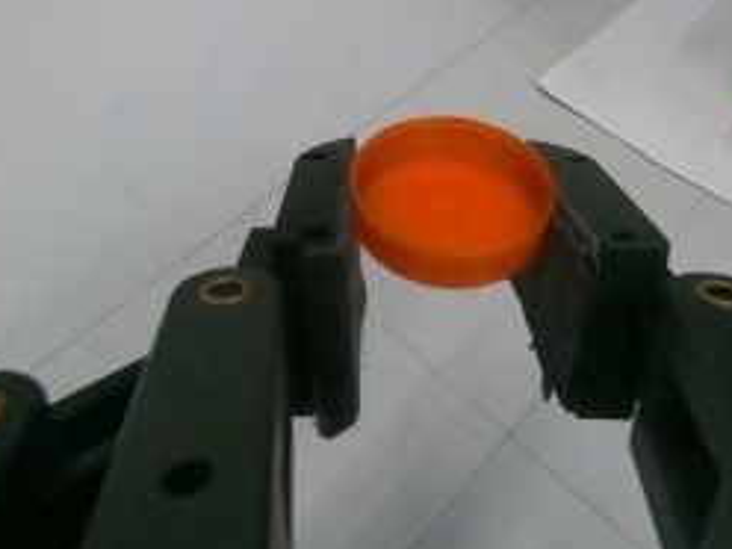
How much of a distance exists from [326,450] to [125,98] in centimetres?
13.0

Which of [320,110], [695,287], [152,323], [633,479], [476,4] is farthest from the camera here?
[476,4]

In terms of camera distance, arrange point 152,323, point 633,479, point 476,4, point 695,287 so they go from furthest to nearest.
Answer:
point 476,4, point 152,323, point 633,479, point 695,287

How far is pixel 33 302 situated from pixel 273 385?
129mm

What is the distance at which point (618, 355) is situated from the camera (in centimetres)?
8.0

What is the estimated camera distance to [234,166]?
7.52 inches

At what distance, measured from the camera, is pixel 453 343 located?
0.16 meters

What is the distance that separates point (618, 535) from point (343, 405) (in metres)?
0.09

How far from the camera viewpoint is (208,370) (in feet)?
0.21

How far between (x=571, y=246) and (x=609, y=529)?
0.09 m

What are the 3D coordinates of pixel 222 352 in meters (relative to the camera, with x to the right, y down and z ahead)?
(-0.014, 0.008, 0.065)

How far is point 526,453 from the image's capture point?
0.482 ft

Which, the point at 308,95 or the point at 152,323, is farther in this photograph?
the point at 308,95

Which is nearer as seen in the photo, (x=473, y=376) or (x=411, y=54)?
(x=473, y=376)

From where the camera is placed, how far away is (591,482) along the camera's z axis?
14.3 centimetres

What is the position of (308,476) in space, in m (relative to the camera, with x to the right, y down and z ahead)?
(-0.013, 0.045, 0.144)

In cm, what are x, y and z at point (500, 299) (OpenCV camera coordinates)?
(3.5, 0.7, 16.8)

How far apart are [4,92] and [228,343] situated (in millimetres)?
183

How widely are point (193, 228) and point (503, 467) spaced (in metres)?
0.10

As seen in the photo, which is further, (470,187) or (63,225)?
(63,225)

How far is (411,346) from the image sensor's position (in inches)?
6.33

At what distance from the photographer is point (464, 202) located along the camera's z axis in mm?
82

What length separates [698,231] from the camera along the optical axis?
7.07 inches
